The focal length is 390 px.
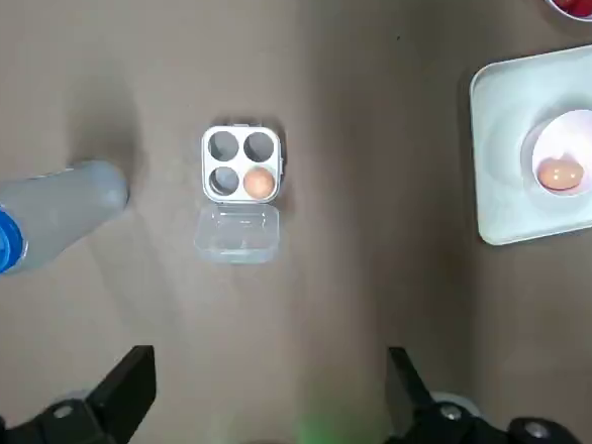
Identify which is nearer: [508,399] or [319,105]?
[319,105]

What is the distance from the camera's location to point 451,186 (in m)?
0.583

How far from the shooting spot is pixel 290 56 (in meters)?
0.526

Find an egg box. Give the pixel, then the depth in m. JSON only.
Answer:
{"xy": [239, 164], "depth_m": 0.530}

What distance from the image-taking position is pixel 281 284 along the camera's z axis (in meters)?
0.602

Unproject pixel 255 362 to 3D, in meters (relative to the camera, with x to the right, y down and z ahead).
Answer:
(-0.066, 0.228, 0.630)

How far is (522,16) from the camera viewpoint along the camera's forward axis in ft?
1.745

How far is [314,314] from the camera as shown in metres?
0.617

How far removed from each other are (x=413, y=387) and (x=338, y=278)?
1.638 feet

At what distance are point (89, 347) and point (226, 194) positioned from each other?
1.102 feet

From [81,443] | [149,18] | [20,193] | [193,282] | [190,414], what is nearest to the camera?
[81,443]

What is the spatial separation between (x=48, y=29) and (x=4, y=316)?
420 mm

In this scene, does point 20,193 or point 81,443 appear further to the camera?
point 20,193

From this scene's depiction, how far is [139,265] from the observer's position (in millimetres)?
582

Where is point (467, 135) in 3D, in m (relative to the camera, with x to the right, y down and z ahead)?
(0.247, -0.125, 0.566)

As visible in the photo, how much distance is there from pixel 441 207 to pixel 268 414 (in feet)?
1.448

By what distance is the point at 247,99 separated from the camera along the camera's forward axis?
53.6 cm

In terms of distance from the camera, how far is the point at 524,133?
56.9 centimetres
